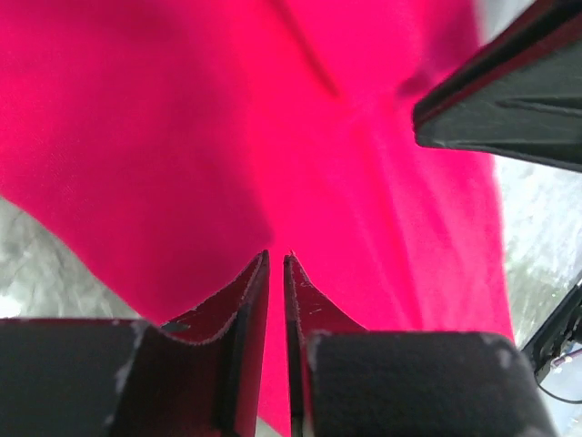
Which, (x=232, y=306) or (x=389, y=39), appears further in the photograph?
(x=389, y=39)

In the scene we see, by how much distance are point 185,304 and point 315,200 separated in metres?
0.080

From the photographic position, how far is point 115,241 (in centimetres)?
13.4

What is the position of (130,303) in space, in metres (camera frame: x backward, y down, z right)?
(-0.145, 0.034, -0.065)

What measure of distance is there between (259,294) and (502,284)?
31.0 cm

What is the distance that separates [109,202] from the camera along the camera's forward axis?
130 mm

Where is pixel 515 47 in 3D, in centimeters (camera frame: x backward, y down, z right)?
(-14.1, -6.9, 9.0)

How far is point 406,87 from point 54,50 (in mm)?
162

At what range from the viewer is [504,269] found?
1.132 ft

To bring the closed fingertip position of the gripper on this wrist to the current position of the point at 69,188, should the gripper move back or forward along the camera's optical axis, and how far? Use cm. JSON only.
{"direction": "back", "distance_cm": 2.8}

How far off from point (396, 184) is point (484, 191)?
108 mm

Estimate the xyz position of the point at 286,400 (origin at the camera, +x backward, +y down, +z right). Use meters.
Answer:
(-0.212, 0.107, -0.002)

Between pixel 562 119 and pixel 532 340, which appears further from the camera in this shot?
pixel 532 340

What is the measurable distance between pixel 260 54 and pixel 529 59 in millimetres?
100

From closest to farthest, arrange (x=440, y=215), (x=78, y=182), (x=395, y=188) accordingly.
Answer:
(x=78, y=182), (x=395, y=188), (x=440, y=215)

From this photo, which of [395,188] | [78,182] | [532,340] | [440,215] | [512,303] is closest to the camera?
[78,182]

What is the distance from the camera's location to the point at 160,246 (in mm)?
145

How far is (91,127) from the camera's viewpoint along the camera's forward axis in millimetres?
119

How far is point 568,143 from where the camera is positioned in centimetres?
14.6

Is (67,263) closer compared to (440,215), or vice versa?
(67,263)

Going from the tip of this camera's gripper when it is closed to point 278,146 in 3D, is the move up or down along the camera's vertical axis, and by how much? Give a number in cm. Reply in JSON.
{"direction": "up", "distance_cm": 5.2}

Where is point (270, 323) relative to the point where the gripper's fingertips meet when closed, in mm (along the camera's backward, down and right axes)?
(-40, 37, -4)

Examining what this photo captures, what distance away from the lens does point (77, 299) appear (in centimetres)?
13.6

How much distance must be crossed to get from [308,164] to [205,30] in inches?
2.89

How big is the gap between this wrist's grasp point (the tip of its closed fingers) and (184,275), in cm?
4.1

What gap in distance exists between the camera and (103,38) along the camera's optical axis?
0.113 metres

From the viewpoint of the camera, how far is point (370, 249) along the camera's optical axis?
0.214m
